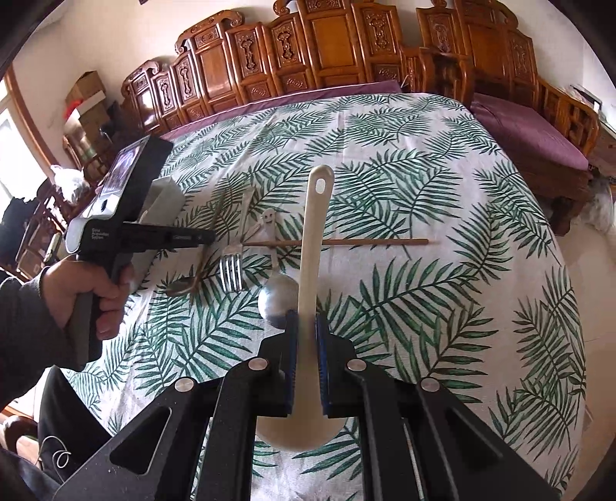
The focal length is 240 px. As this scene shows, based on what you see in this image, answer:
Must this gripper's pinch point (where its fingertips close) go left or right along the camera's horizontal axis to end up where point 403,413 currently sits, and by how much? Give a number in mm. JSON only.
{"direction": "right", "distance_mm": 32}

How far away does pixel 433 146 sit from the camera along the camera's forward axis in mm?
313

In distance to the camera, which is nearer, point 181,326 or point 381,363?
point 381,363

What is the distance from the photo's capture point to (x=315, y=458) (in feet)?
0.43

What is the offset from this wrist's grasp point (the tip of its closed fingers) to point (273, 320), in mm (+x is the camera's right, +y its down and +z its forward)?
(-30, 17, 76)

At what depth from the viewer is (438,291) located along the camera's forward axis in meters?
0.19

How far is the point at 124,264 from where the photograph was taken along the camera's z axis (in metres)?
0.16

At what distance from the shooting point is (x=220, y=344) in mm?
206

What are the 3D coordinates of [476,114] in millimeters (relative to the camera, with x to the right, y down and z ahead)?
(547, -469, 508)

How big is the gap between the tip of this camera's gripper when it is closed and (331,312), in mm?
76

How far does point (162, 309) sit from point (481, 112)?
98.6 centimetres

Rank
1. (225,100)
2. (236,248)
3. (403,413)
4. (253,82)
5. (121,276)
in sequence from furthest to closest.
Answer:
(225,100)
(253,82)
(236,248)
(121,276)
(403,413)

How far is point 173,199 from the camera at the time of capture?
34.3cm

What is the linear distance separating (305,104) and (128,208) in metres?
0.55

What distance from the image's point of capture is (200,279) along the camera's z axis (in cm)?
25.9

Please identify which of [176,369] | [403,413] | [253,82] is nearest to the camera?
[403,413]

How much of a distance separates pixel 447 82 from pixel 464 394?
2.891 ft

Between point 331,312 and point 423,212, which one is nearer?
point 331,312

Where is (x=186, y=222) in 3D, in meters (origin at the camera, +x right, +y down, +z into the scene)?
(-0.190, -0.060, 0.337)

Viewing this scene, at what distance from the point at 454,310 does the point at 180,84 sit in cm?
177.1

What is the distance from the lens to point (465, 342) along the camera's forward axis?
0.507 ft

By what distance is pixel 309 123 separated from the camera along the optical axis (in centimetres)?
44.5

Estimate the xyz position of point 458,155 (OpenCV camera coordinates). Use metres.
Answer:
(0.237, -0.163, 0.288)

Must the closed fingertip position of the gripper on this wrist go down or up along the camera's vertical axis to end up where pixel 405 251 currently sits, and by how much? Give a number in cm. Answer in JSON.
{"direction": "up", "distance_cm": 4.5}

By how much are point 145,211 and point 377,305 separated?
41.1 centimetres

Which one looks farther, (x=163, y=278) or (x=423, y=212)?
(x=163, y=278)

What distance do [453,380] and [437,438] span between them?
0.441 ft
